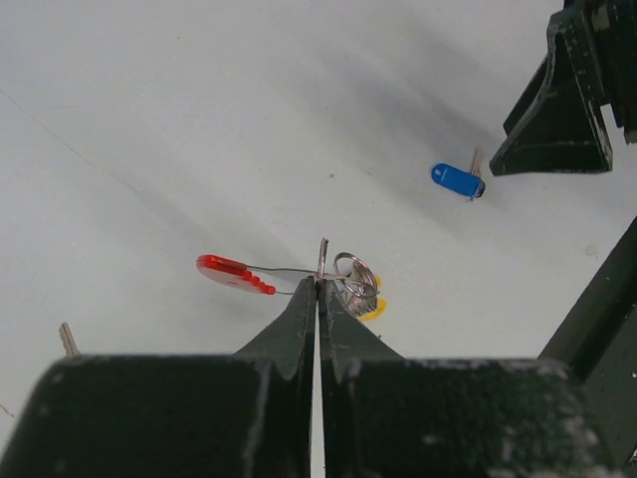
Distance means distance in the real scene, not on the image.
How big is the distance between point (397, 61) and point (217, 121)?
0.197 m

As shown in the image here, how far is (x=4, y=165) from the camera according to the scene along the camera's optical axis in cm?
35.8

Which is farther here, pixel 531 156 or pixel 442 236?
pixel 442 236

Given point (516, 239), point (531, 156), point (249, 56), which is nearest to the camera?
point (531, 156)

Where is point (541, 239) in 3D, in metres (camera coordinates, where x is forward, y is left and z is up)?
(0.367, -0.209, 0.003)

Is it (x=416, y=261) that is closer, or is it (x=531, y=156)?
(x=531, y=156)

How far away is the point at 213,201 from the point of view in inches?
14.17

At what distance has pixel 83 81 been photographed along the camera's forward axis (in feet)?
1.255

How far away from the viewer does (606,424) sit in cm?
32.6

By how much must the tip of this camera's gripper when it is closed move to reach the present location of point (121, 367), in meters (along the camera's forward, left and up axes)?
(-0.115, 0.016, 0.006)

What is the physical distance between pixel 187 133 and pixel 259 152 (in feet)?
0.237

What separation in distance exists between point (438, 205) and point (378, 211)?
5.8cm

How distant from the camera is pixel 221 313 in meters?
0.336

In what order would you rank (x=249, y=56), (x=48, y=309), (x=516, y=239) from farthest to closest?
(x=249, y=56) > (x=516, y=239) > (x=48, y=309)

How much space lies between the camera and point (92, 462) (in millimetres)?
30

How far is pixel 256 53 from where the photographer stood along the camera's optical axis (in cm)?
40.0

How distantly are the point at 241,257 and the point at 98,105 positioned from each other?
21.1cm

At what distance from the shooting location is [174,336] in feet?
1.081

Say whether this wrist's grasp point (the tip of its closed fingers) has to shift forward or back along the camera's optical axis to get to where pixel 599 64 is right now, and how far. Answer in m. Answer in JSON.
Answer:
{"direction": "forward", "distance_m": 0.065}

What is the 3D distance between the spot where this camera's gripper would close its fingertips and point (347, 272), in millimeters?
202

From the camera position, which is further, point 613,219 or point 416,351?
point 613,219

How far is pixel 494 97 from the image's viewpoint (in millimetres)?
400

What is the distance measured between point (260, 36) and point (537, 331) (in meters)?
0.397

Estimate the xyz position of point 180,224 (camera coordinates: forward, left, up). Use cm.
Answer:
(35.3, 12.9, 1.6)

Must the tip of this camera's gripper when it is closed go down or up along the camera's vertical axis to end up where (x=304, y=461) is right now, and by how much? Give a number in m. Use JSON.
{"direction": "down", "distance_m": 0.026}

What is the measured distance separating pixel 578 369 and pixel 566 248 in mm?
110

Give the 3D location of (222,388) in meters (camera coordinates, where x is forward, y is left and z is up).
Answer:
(0.033, 0.009, -0.013)
